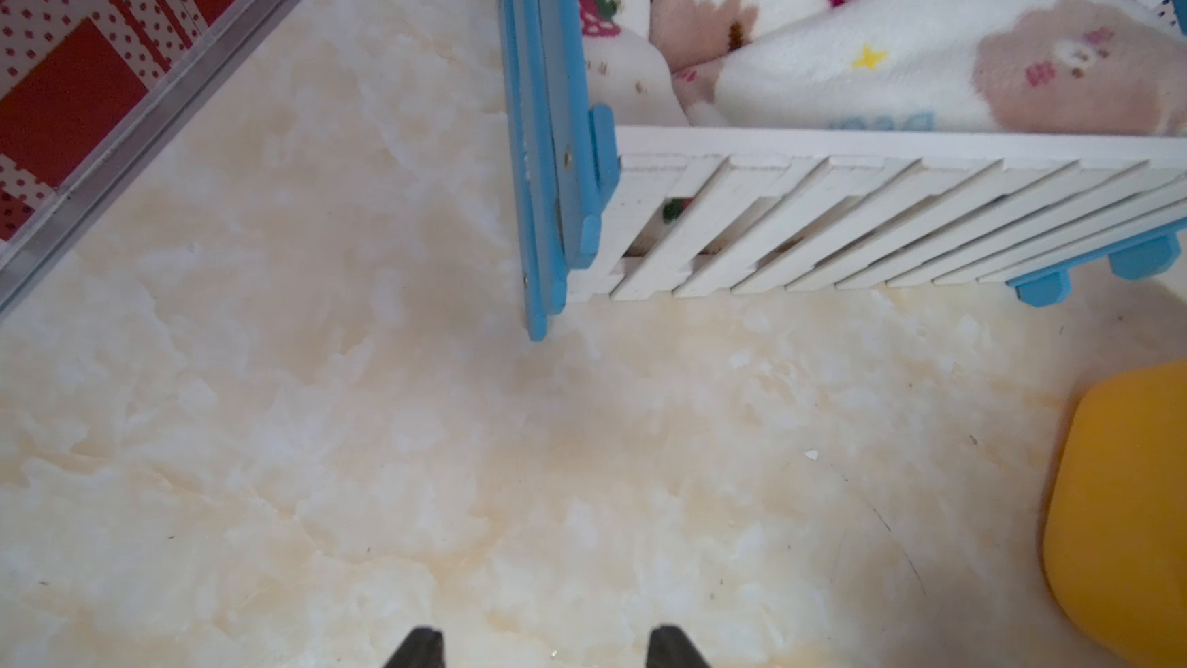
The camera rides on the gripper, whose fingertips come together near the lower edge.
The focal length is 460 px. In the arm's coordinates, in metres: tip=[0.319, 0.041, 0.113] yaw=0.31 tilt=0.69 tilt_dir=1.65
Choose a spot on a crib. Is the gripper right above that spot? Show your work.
Crib: at (690, 212)
Where the gripper would land: (494, 572)
Error right in the picture ≈ 0.054 m
Error up in the picture ≈ 0.115 m
Picture right, in the arm's axes = (cos(yaw), sin(yaw)) = (cos(0.31), sin(0.31)) = (0.952, 0.305)
Picture up, in the arm's axes = (-sin(yaw), cos(yaw)) = (-0.305, 0.952)
Move = error right * picture right + error up * picture up = 0.054 * (0.952, 0.305) + 0.115 * (-0.305, 0.952) = (0.016, 0.126) m
Target = tip + move = (0.319, 0.041) + (0.016, 0.126) = (0.335, 0.167) m
Length of the move = sqrt(0.016^2 + 0.126^2) = 0.127 m
Lined up (within 0.02 m)? 0.127 >= 0.02, so no
